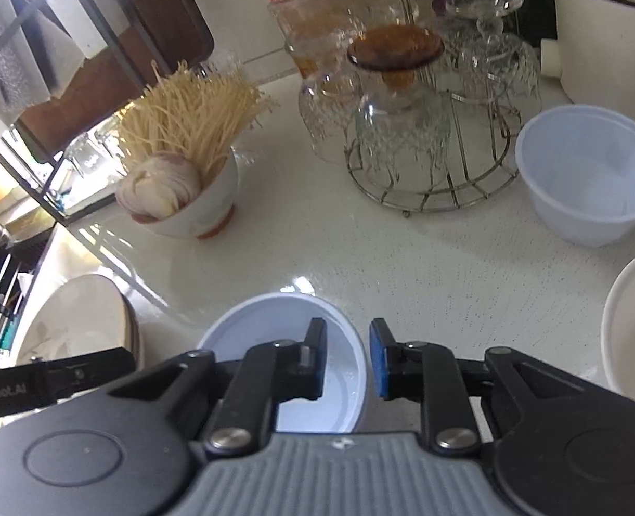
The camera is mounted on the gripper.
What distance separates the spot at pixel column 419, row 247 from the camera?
0.281 meters

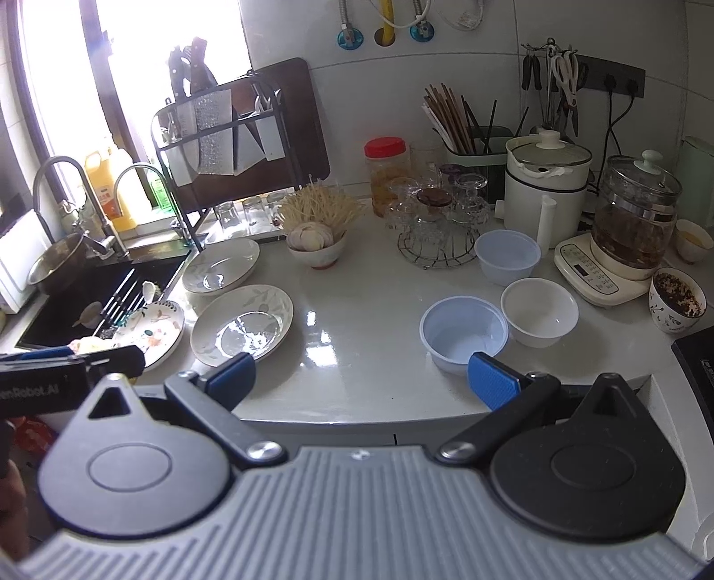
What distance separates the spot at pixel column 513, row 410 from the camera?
0.068 meters

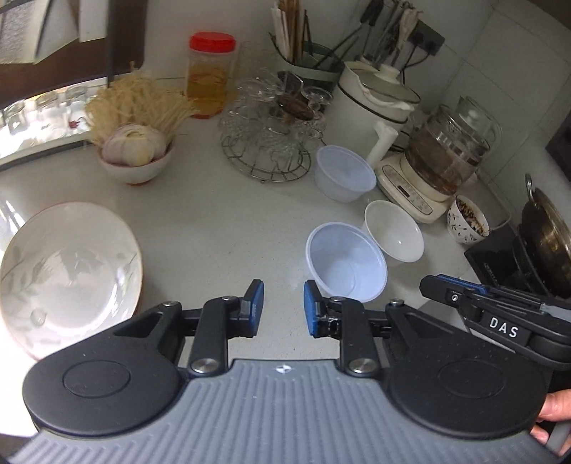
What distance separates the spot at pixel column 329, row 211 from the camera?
0.451 meters

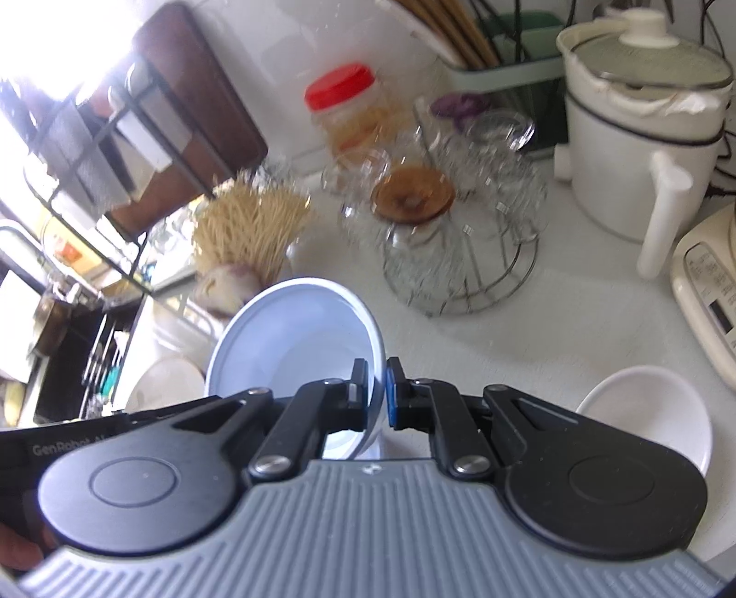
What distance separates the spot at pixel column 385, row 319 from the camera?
0.346 meters

